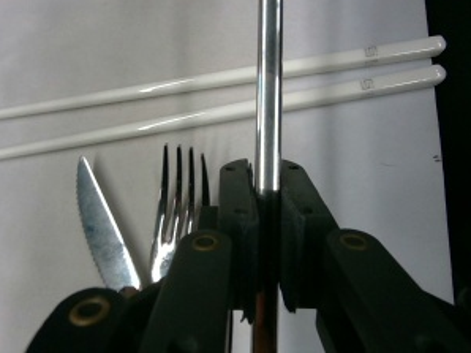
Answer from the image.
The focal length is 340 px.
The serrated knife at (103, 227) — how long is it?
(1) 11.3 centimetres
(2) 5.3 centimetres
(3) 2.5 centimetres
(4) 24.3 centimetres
(2)
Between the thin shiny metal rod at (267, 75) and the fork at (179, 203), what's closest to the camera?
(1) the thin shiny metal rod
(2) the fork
(1)
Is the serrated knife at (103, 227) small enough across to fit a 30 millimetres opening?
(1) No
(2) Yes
(2)
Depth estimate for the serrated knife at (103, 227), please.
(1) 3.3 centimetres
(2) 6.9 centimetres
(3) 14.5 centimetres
(3)
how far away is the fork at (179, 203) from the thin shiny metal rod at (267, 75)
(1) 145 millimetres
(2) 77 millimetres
(2)
